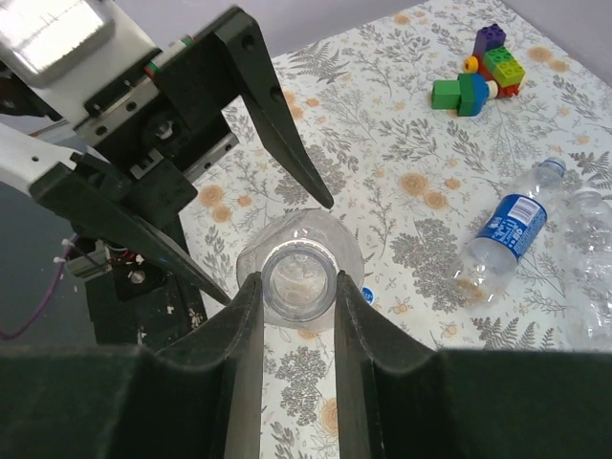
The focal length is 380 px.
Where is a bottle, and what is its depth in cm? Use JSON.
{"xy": [481, 273], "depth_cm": 46.7}
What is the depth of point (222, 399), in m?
0.057
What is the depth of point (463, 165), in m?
0.550
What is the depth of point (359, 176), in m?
0.563
